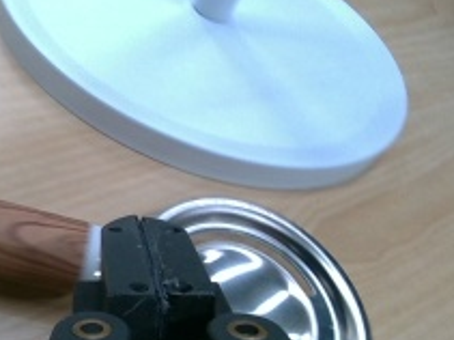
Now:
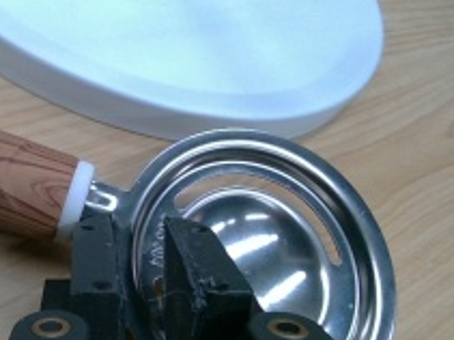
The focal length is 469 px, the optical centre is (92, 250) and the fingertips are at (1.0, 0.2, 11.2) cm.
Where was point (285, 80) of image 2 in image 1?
[331, 135]
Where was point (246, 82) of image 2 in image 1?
[300, 137]
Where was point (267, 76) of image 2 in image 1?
[317, 131]
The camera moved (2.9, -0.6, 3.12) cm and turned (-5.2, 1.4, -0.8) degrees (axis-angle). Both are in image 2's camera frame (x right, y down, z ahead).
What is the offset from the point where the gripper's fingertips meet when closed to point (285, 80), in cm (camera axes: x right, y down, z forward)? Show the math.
In image 1: (331, 135)
Lens distortion: small
Without the rotation = (331, 135) rotated by (5.2, -1.4, 0.8) degrees = (325, 94)
Parallax in x = 325 - 285 = 40 px
Pixels from centre = 325 - 92 = 233 px
Depth = (focal length × move right - pixels from centre × move ahead) / parallax = (469 × 2.9 - 233 × 3.12) / 40 = (1360.1 - 726.96) / 40 = 633.14 / 40 = 15.8 cm
Right of the camera = (x - centre x) × depth / focal length = (285 - 92) × 15.8 / 469 = 6.5 cm
Down from the camera = (y - centre y) × depth / focal length = (80 - 250) × 15.8 / 469 = -5.7 cm
From the fingertips = (right, down, depth) - fingertips = (6.5, -5.7, 15.8) - (1.0, 0.2, 11.2) = (5.5, -5.9, 4.6) cm
Between the fingers? no
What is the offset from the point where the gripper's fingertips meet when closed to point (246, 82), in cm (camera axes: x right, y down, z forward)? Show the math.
In image 1: (300, 137)
Lens distortion: small
Without the rotation = (300, 137) rotated by (5.2, -1.4, 0.8) degrees = (294, 95)
Parallax in x = 294 - 246 = 48 px
Pixels from centre = 294 - 92 = 202 px
Depth = (focal length × move right - pixels from centre × move ahead) / parallax = (469 × 2.9 - 202 × 3.12) / 48 = (1360.1 - 630.24) / 48 = 729.86 / 48 = 15.2 cm
Right of the camera = (x - centre x) × depth / focal length = (246 - 92) × 15.2 / 469 = 5.0 cm
Down from the camera = (y - centre y) × depth / focal length = (82 - 250) × 15.2 / 469 = -5.4 cm
From the fingertips = (right, down, depth) - fingertips = (5.0, -5.4, 15.2) - (1.0, 0.2, 11.2) = (4.0, -5.6, 4.0) cm
Between the fingers? no
